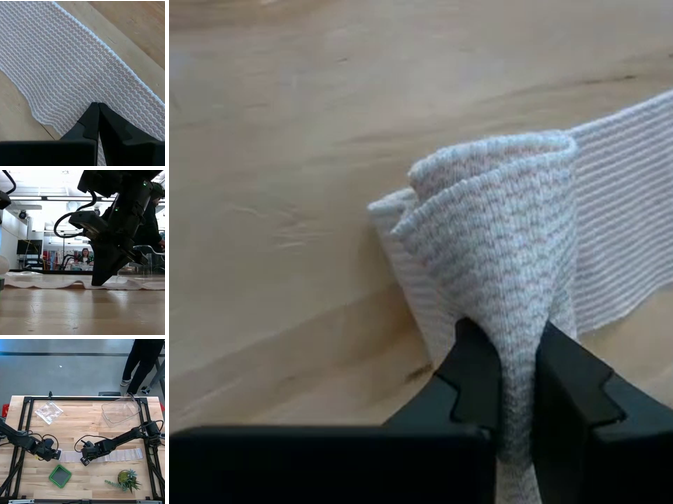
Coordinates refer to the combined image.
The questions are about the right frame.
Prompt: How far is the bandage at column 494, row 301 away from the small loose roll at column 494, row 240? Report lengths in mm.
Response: 13 mm

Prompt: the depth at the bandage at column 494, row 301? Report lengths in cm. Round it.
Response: 9 cm

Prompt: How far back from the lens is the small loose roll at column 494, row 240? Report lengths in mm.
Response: 96 mm

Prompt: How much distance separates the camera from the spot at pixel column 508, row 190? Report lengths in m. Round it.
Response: 0.10 m

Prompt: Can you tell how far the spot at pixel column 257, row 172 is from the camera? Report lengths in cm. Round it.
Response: 12 cm

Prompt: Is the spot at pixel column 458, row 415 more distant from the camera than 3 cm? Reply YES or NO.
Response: YES

